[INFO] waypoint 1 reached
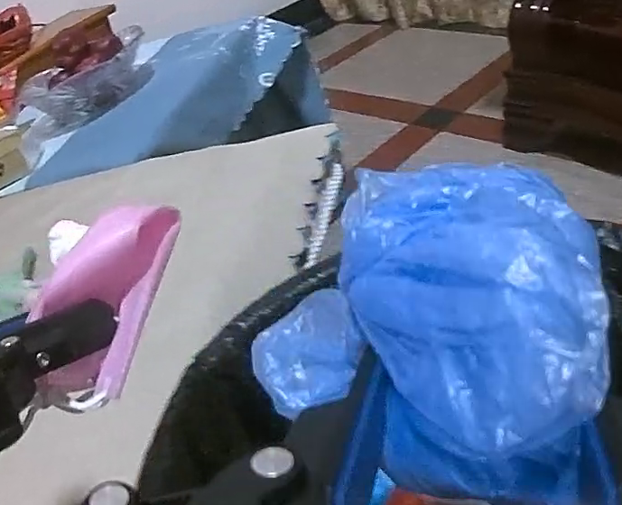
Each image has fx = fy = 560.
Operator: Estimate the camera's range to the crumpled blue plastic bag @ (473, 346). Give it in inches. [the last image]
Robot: 4
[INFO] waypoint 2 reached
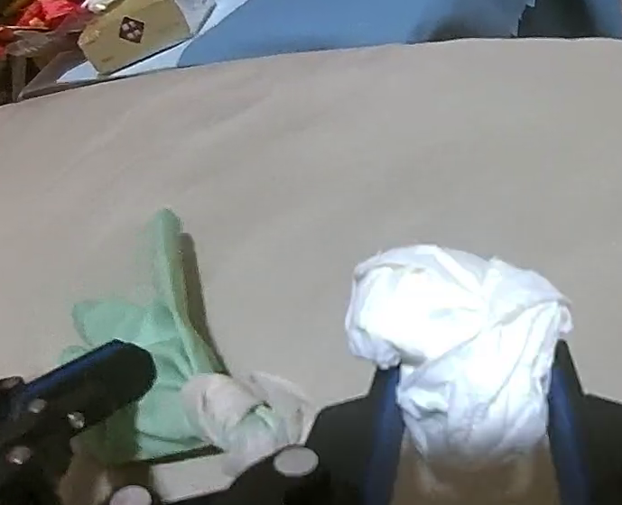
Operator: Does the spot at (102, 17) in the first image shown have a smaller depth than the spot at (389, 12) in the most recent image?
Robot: No
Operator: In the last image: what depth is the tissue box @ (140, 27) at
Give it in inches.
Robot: 19
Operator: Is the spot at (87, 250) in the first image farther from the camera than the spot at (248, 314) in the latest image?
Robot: No
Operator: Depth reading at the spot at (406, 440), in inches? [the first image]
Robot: 4
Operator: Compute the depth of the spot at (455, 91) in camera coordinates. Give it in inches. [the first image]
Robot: 65
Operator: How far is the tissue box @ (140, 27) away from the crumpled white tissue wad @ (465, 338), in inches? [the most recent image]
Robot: 19
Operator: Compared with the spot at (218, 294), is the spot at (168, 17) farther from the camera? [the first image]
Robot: Yes
